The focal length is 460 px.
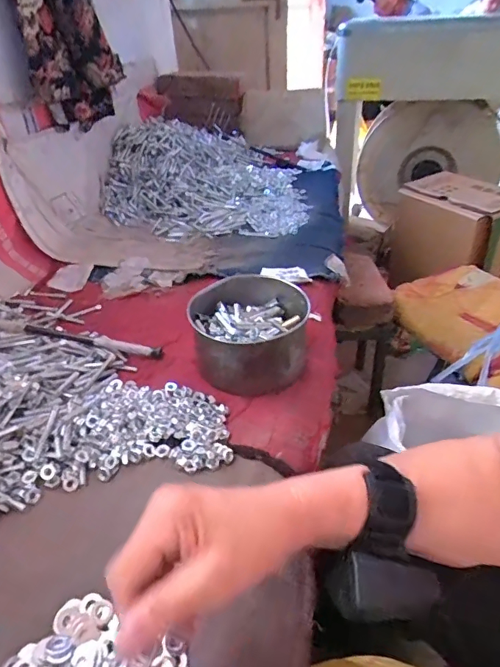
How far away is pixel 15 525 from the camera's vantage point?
1.297 feet

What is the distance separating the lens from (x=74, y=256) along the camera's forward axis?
0.843m

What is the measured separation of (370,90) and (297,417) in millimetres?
1256

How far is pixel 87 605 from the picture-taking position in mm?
334

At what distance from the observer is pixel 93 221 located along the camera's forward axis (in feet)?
3.077

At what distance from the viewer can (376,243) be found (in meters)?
1.484

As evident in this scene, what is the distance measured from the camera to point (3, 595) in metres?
0.354

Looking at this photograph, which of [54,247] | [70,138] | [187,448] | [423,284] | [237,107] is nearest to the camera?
[187,448]

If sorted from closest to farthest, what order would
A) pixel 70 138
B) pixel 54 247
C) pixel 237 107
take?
pixel 54 247
pixel 70 138
pixel 237 107

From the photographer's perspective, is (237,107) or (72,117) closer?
(72,117)

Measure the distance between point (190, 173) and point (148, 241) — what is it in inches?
10.39

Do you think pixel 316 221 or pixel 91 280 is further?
pixel 316 221

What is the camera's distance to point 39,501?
16.24 inches

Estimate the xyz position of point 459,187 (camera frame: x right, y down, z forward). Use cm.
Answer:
(57.6, -40.0, 125.4)

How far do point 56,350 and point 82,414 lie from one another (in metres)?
0.148

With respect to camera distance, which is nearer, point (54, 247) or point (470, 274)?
point (54, 247)

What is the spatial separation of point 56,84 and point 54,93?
0.015m

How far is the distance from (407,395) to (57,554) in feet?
1.474

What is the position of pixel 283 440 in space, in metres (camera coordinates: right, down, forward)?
(0.034, 0.108, 0.460)

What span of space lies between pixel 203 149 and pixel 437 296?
0.668 metres

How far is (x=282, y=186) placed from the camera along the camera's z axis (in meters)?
1.094

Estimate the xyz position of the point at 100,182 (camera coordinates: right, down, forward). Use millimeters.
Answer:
(-337, -339, 1029)

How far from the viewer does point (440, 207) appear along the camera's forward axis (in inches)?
47.58
